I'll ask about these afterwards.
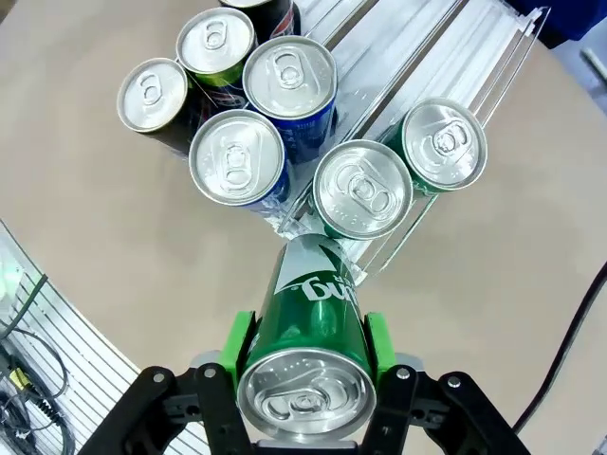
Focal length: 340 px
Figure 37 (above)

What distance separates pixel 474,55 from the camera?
292 millimeters
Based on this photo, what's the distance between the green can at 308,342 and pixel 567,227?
354 millimeters
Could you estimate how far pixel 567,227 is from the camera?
299 millimeters
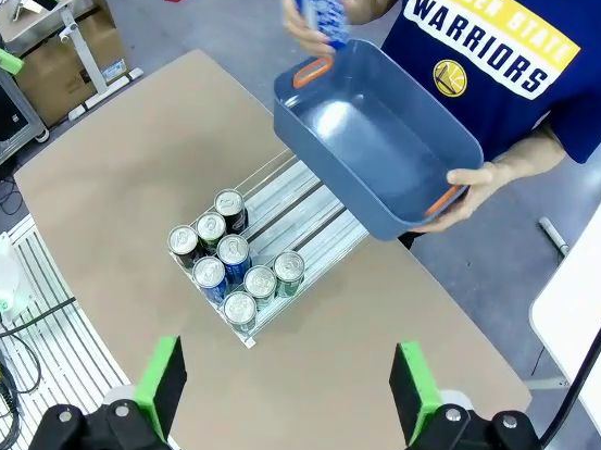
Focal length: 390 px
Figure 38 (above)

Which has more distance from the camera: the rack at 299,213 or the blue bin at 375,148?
The rack
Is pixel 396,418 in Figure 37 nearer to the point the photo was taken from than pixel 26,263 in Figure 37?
Yes
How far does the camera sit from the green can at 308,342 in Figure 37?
108 millimeters
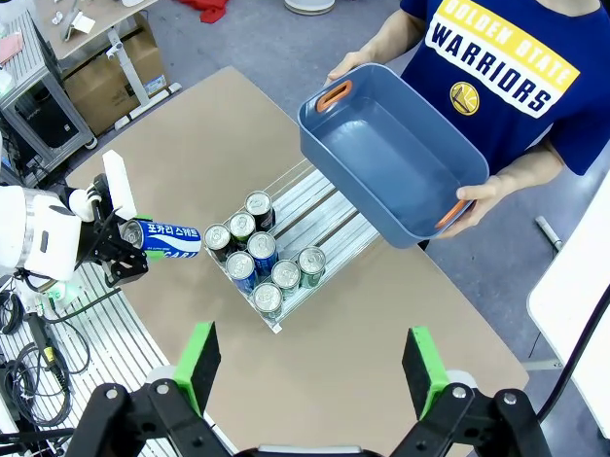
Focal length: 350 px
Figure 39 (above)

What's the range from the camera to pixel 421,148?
610 millimeters
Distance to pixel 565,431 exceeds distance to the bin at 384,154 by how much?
741 millimeters
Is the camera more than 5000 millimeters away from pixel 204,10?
No
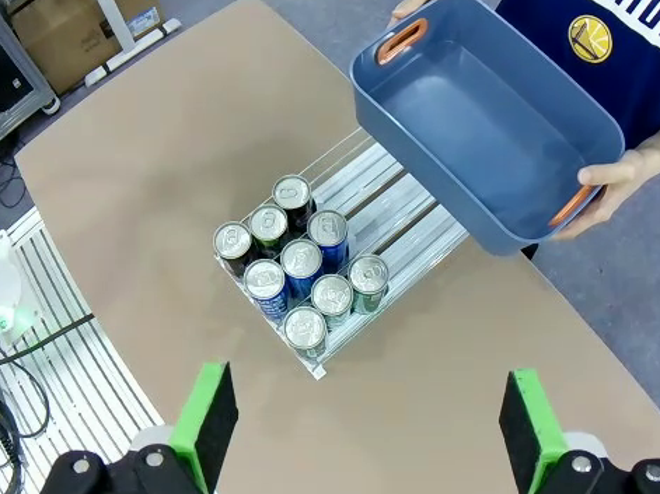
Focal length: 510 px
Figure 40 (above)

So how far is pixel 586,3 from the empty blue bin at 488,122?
208 millimeters
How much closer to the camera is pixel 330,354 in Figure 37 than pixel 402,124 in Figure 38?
513 millimeters
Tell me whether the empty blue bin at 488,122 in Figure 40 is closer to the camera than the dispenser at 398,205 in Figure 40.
Yes
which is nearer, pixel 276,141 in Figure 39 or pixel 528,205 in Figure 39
Pixel 276,141 in Figure 39
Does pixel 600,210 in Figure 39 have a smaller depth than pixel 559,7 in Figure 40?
No
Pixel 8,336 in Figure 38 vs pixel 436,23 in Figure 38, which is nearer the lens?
Pixel 436,23 in Figure 38
